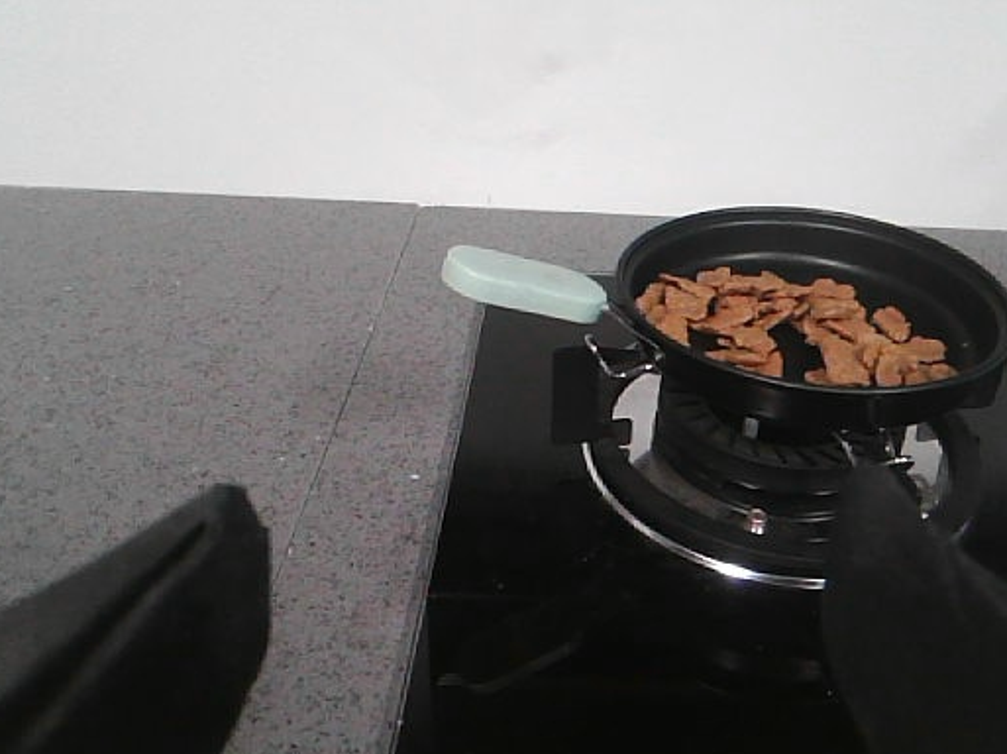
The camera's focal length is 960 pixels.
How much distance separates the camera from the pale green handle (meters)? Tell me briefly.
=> Somewhere near 0.347 m.
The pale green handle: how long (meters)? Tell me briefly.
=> close to 0.063 m
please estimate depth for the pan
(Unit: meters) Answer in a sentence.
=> It's about 0.439 m away.
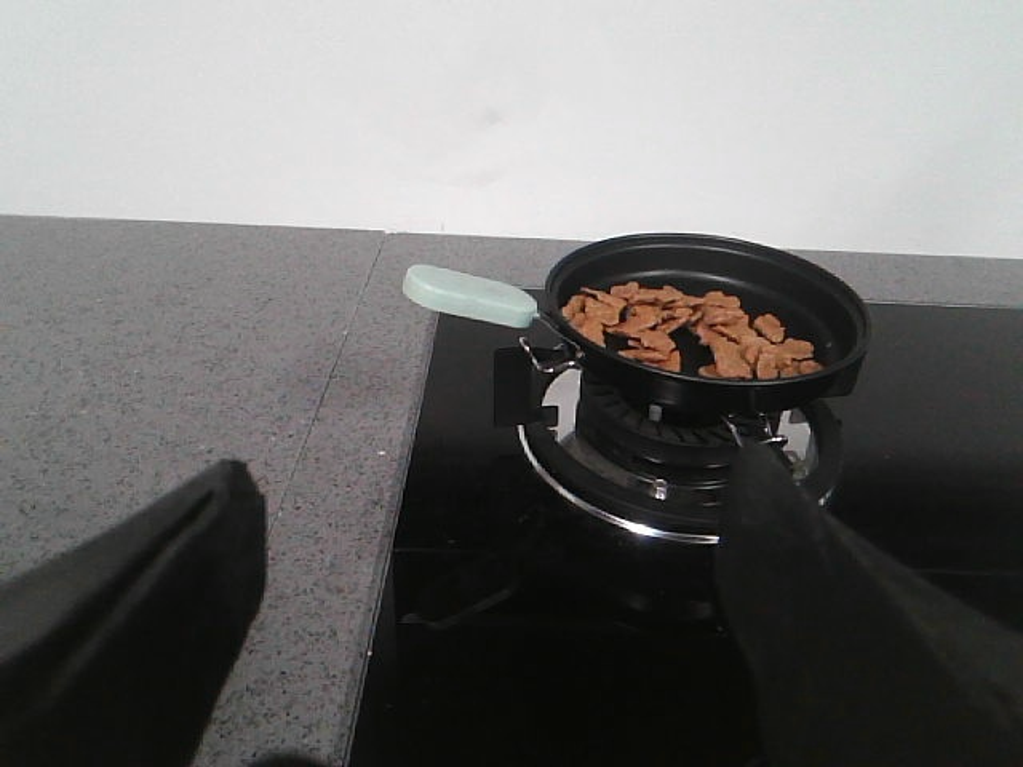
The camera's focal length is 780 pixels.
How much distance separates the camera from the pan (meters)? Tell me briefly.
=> Somewhere near 0.439 m.
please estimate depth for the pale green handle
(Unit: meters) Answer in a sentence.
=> It's about 0.348 m away.
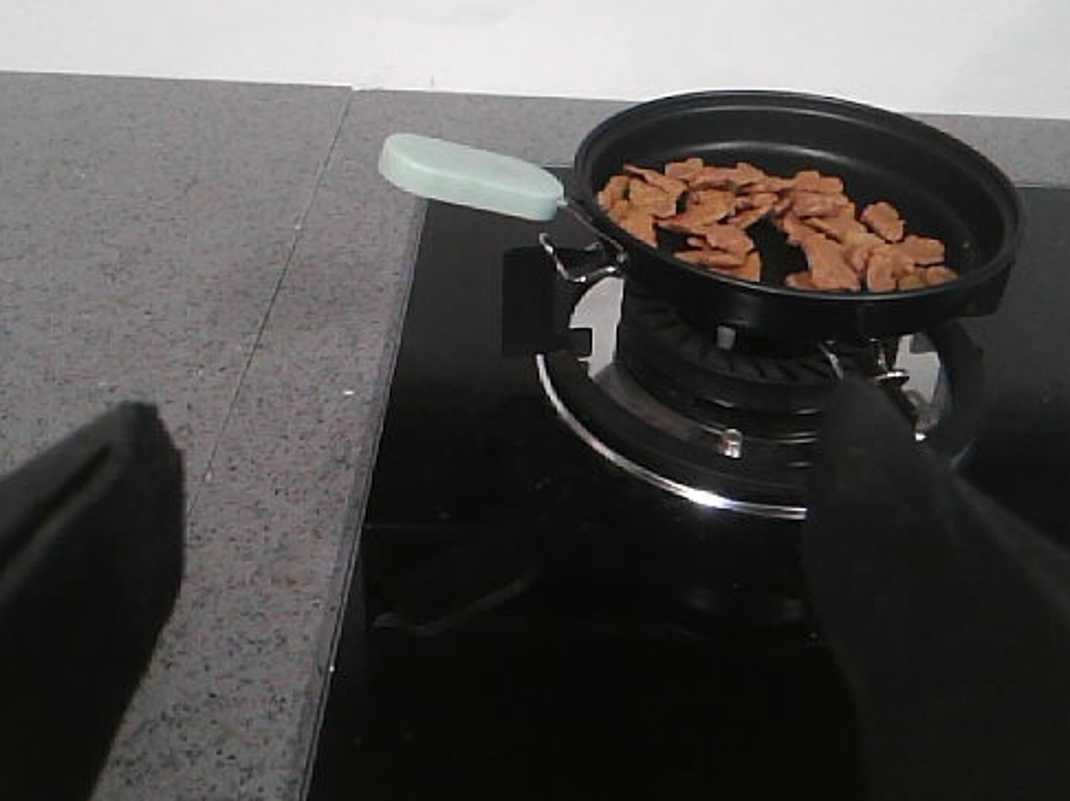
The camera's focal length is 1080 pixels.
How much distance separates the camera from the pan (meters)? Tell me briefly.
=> Somewhere near 0.440 m.
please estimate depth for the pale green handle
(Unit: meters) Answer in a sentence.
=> It's about 0.346 m away.
